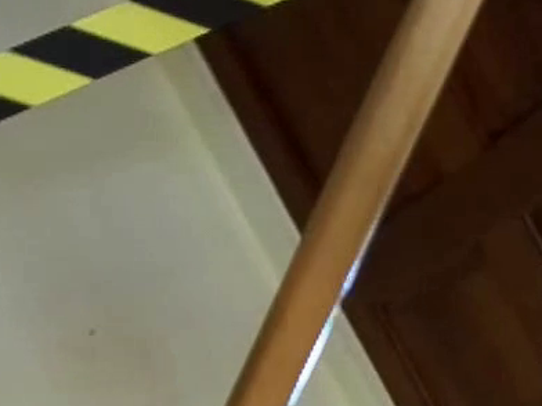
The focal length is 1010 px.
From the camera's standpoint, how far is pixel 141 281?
1735mm

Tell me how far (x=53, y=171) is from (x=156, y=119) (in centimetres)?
20.0

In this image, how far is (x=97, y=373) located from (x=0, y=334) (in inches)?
5.77

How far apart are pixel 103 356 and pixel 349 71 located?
0.586m

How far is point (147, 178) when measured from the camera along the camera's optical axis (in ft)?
5.913

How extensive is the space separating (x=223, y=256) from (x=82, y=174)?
25.5cm

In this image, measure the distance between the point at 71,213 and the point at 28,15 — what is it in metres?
0.320

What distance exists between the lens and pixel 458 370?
164.0cm

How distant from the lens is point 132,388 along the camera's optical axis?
166.7 cm

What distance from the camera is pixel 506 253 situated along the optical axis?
1465 mm

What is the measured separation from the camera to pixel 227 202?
1.835m

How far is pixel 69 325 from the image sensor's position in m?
1.668

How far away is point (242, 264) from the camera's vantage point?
5.924 ft

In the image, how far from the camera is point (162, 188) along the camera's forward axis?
5.924 feet

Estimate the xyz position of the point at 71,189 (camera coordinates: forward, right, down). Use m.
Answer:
(1.753, -0.306, -0.016)

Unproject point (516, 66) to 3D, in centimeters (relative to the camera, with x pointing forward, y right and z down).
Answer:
(134.4, 32.4, -18.5)

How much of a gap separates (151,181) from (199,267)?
16.3cm

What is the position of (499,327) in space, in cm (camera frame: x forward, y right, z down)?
(153.1, 34.7, 19.1)
